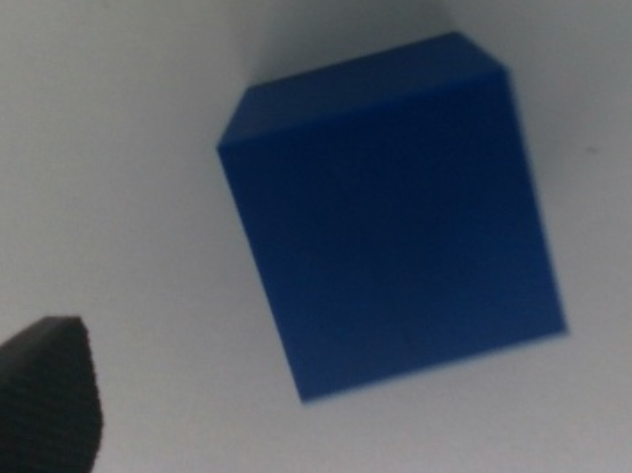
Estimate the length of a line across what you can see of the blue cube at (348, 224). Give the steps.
Real size ≈ 4.9 cm
Edge pixels: (251, 250), (530, 177)
Apparent size = √((530 − 251)² + (250 − 177)²) = 288 px
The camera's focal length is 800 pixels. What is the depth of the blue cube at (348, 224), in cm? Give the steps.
Depth = focal length × real size ÷ apparent size = 800 × 4.9 ÷ 288 = 13.6 cm
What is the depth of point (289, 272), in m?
0.140
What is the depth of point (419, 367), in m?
0.147
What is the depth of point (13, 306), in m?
0.192
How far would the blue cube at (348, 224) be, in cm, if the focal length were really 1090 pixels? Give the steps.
Depth = focal length × real size ÷ apparent size = 1090 × 4.9 ÷ 288 = 18.5 cm
